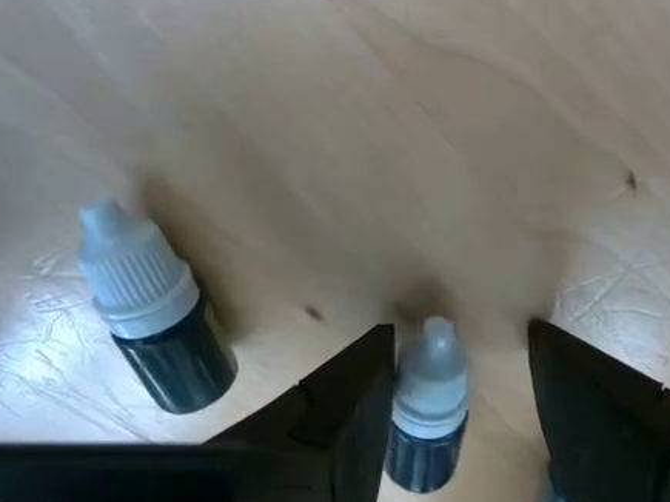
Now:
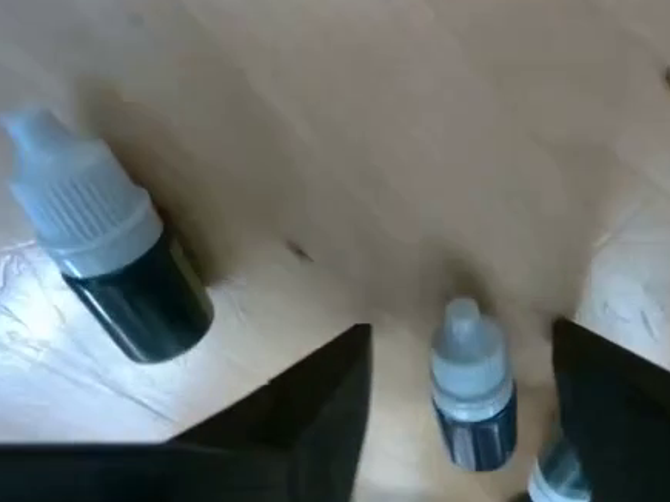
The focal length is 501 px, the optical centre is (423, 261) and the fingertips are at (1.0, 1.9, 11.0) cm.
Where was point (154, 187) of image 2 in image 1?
[193, 259]
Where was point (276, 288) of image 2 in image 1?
[292, 345]
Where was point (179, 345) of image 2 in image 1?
[206, 397]
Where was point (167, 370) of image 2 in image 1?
[189, 416]
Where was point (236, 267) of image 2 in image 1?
[257, 326]
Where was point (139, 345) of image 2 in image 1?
[172, 398]
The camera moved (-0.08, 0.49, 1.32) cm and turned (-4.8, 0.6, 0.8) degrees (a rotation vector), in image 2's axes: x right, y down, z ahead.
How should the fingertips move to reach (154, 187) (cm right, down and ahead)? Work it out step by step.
In image 1: (193, 259)
Lens distortion: small
Without the rotation = (193, 259) rotated by (4.8, -0.6, -0.8) degrees = (185, 220)
Shift in y = 220 − 187 = 33 px
Pixels from centre = 220 − 261 = -41 px
Depth = (focal length × move down − pixels from centre × move ahead) ÷ shift = (501 × 0.49 − (-41) × 1.32) ÷ 33 = (245.49 − (-54.12)) ÷ 33 = 299.61 ÷ 33 = 9.1 cm
Right of the camera = (x − centre x) × depth ÷ focal length = (154 − 423) × 9.1 ÷ 501 = -4.9 cm
Down from the camera = (y − centre y) × depth ÷ focal length = (187 − 261) × 9.1 ÷ 501 = -1.3 cm
From the fingertips = (right, down, depth) − fingertips = (-4.9, -1.3, 9.1) − (1.0, 1.9, 11.0) = (-5.9, -3.2, -1.9) cm
Is that point where the fingertips would close? no
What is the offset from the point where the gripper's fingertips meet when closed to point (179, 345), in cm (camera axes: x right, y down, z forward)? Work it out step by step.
In image 1: (206, 397)
Lens distortion: small
Without the rotation = (206, 397) rotated by (4.8, -0.6, -0.8) degrees = (206, 356)
Shift in x = 206 − 179 = 27 px
Pixels from centre = 206 − 423 = -217 px
Depth = (focal length × move right − pixels from centre × move ahead) ÷ shift = (501 × (-0.08) − (-217) × 1.32) ÷ 27 = (-40.08 − (-286.44)) ÷ 27 = 246.36 ÷ 27 = 9.1 cm
Right of the camera = (x − centre x) × depth ÷ focal length = (179 − 423) × 9.1 ÷ 501 = -4.4 cm
Down from the camera = (y − centre y) × depth ÷ focal length = (345 − 261) × 9.1 ÷ 501 = 1.5 cm
From the fingertips = (right, down, depth) − fingertips = (-4.4, 1.5, 9.1) − (1.0, 1.9, 11.0) = (-5.4, -0.4, -1.9) cm
Is that point where the fingertips would close? no
